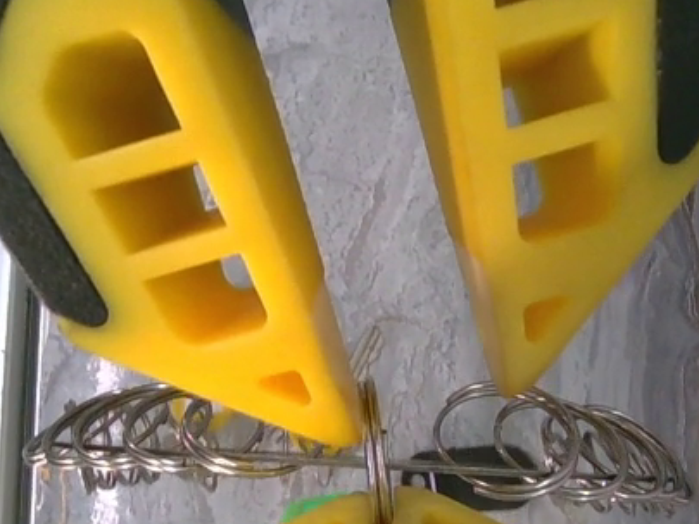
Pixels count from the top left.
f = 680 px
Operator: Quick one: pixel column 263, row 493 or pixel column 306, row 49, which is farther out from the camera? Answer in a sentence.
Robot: In terms of distance to the camera, between pixel column 306, row 49 and pixel column 263, row 493 the larger belongs to pixel column 306, row 49.
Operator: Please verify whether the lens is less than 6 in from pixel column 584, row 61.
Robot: Yes.
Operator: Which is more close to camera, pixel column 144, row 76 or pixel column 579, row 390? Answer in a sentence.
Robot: Between pixel column 579, row 390 and pixel column 144, row 76, the nearer to the camera turns out to be pixel column 144, row 76.
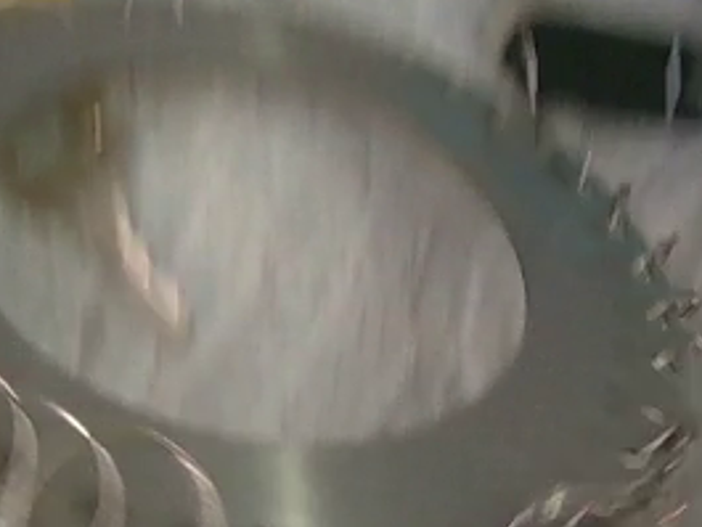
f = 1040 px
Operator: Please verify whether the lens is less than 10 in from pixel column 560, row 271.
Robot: Yes.
